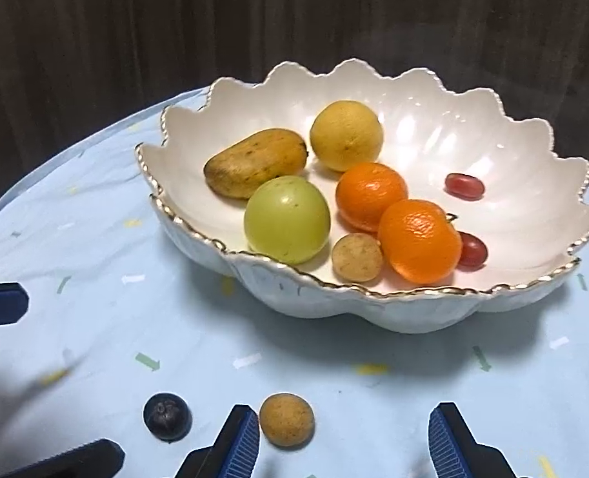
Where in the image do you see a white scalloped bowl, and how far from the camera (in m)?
(402, 309), 0.135 m

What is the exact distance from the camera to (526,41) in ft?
1.270

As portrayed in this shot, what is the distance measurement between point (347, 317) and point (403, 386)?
0.047 meters

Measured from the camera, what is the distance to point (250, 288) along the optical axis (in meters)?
0.162

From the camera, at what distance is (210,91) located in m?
0.292

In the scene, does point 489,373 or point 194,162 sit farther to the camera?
point 194,162

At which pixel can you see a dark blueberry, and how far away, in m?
(168, 416), 0.150 m

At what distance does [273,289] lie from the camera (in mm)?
151

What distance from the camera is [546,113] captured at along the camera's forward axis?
0.419m

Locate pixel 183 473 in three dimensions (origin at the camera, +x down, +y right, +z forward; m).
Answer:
(0.054, -0.028, 0.080)

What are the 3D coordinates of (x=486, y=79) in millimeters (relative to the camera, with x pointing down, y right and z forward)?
(-219, 239, 448)

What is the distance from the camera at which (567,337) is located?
17.9 centimetres

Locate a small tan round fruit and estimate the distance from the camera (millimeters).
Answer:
(287, 419), 143 millimeters

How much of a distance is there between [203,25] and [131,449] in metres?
0.728

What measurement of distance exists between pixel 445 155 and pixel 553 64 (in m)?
0.255

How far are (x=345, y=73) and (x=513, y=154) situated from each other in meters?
0.161

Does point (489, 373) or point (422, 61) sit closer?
point (489, 373)

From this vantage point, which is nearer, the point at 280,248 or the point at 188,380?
the point at 188,380

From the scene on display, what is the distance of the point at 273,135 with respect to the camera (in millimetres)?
270

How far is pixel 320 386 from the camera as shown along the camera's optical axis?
0.169m
